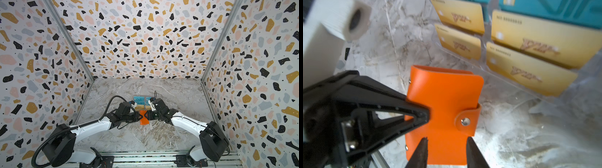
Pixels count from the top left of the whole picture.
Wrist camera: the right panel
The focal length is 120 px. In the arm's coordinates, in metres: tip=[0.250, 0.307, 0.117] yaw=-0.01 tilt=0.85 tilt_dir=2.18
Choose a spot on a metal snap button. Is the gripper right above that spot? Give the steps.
Metal snap button: pixel (465, 121)
Spot straight below the gripper: (471, 130)
Offset right in the picture ≈ -0.003 m
Offset up in the picture ≈ 0.010 m
Picture right, in the arm's axes = (cos(yaw), sin(yaw)) = (cos(-0.01), sin(-0.01)) = (1.000, -0.010)
Picture up, in the arm's axes = (-sin(yaw), cos(yaw)) = (0.010, 1.000)
Move = offset right × picture right + offset up × picture up = -0.003 × (1.000, -0.010) + 0.010 × (0.010, 1.000) = (-0.003, 0.010) m
Goal = tip + move = (0.250, 0.307) + (-0.003, 0.010) = (0.247, 0.317) m
Length of the move = √((-0.003)² + 0.010²) = 0.010 m
Lined up (within 0.02 m)? 0.010 < 0.02, so yes
